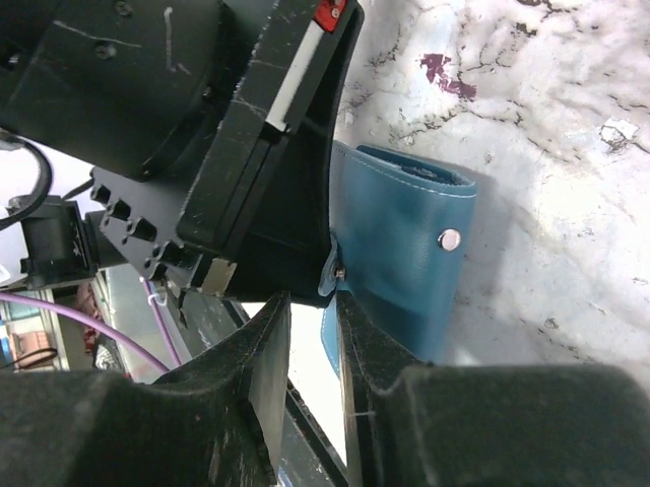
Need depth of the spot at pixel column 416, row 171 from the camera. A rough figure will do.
Roughly 14 centimeters from the viewpoint.
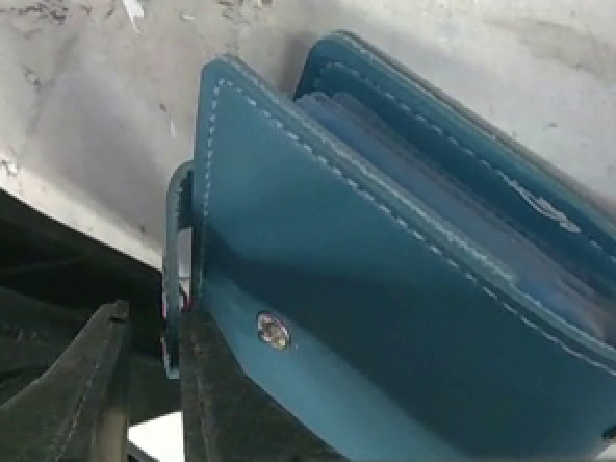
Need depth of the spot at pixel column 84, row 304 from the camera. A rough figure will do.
Roughly 18 centimeters from the viewpoint.
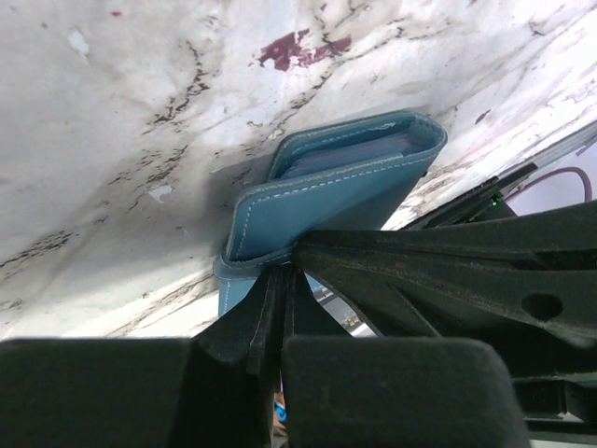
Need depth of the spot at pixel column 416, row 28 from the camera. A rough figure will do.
Roughly 10 centimeters from the viewpoint.
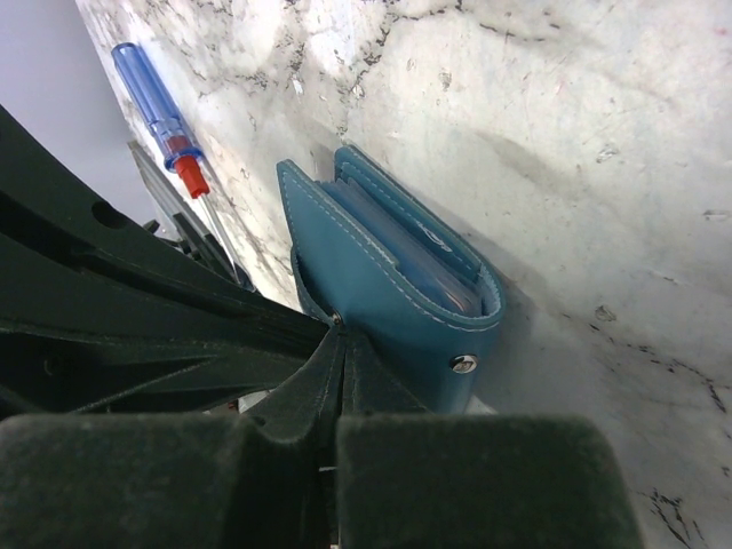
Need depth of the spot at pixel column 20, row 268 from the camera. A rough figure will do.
Roughly 10 centimeters from the viewpoint.
